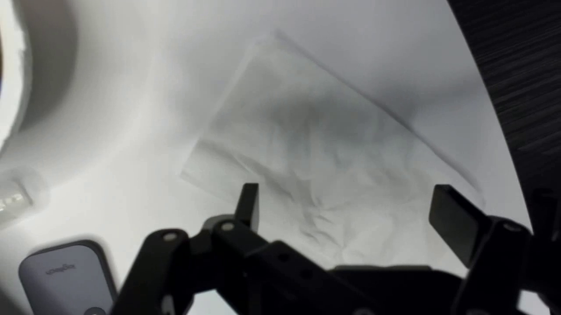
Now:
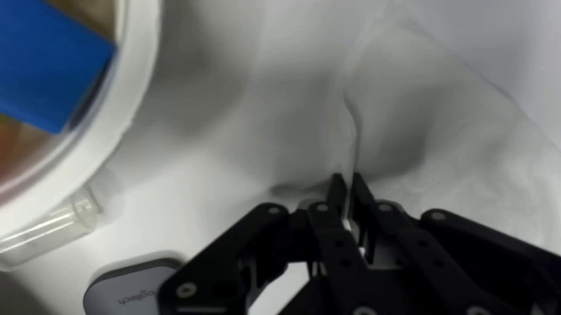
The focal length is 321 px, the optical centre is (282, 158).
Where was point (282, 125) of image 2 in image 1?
[174, 133]
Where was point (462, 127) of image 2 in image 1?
[330, 131]
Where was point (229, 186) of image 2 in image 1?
[134, 182]
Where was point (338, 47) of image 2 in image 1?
[215, 71]
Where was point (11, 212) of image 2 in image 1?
out of view
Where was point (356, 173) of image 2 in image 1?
moved
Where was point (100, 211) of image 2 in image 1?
[30, 202]
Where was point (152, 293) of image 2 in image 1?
[73, 266]
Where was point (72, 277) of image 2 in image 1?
[13, 254]
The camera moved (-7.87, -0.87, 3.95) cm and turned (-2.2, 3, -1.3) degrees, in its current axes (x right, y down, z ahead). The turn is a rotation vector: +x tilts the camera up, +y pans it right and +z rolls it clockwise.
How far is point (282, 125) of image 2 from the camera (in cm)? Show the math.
Same point in image 1: (174, 133)
Lens distortion: small
Without the rotation = (174, 133) rotated by (2.2, -3, 1.3) degrees = (155, 117)
Parallax in x = 155 - 282 = -127 px
Pixels from centre = 155 - 282 = -127 px
Depth = (focal length × move right - pixels from centre × move ahead) / parallax = (321 × (-7.87) - (-127) × 3.95) / (-127) = (-2526.27 - (-501.65)) / (-127) = -2024.62 / (-127) = 15.9 cm
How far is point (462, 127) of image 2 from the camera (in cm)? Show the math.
Same point in image 1: (330, 131)
Lens distortion: small
Without the rotation = (330, 131) rotated by (2.2, -3, 1.3) degrees = (314, 120)
Parallax in x = 314 - 462 = -148 px
Pixels from centre = 314 - 282 = 32 px
Depth = (focal length × move right - pixels from centre × move ahead) / parallax = (321 × (-7.87) - 32 × 3.95) / (-148) = (-2526.27 - 126.4) / (-148) = -2652.67 / (-148) = 17.9 cm
